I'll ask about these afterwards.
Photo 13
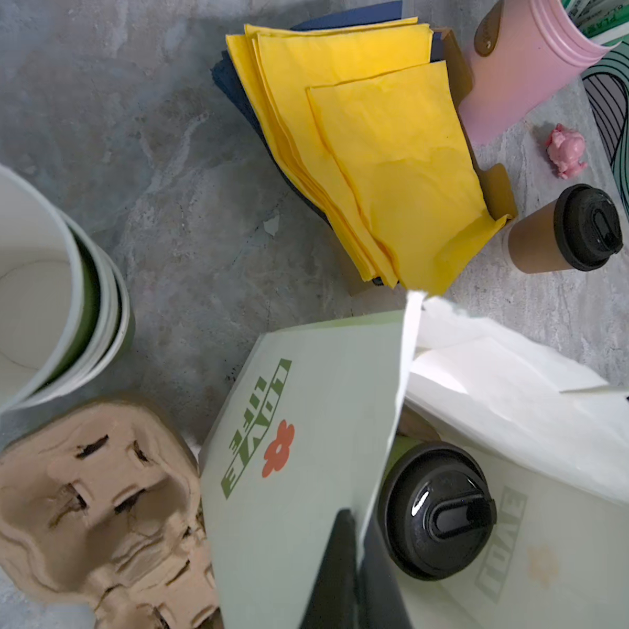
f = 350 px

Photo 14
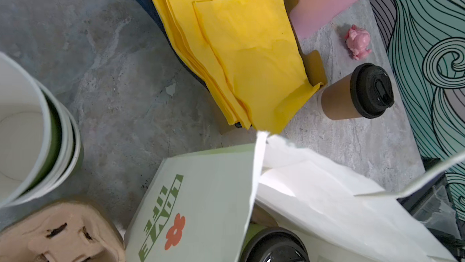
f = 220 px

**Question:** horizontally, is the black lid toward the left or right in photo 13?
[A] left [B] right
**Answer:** B

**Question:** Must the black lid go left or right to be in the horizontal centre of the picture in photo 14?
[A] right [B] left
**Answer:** B

